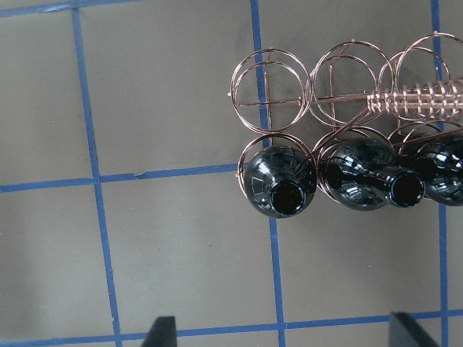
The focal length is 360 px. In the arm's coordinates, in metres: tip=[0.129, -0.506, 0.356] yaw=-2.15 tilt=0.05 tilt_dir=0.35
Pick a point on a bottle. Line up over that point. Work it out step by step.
Bottle: at (281, 186)
Spot straight below the gripper: (271, 212)
Offset right in the picture ≈ 0.005 m
Offset up in the picture ≈ 0.053 m
Picture right, in the arm's axes = (cos(yaw), sin(yaw)) = (cos(-2.15), sin(-2.15)) = (-0.547, -0.837)
Picture up, in the arm's axes = (-sin(yaw), cos(yaw)) = (0.837, -0.547)
Move = offset right × picture right + offset up × picture up = 0.005 × (-0.547, -0.837) + 0.053 × (0.837, -0.547) = (0.042, -0.033) m
Target = tip + move = (0.129, -0.506) + (0.042, -0.033) = (0.171, -0.539) m
Distance to move = √(0.042² + (-0.033)²) = 0.053 m
Already lined up (within 0.02 m)? 0.053 ≥ 0.02, so no
